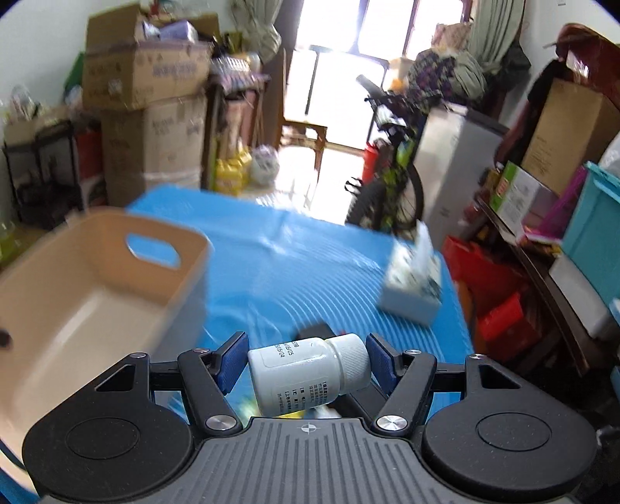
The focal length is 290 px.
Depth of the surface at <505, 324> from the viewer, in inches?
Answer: 28.6 inches.
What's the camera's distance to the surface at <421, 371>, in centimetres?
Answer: 8.2 centimetres.
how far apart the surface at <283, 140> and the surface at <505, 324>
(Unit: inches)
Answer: 76.3 inches.
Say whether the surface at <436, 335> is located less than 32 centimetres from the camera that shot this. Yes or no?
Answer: No.
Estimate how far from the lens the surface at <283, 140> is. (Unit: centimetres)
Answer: 205.6 centimetres.
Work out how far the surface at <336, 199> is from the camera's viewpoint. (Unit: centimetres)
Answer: 192.8 centimetres.
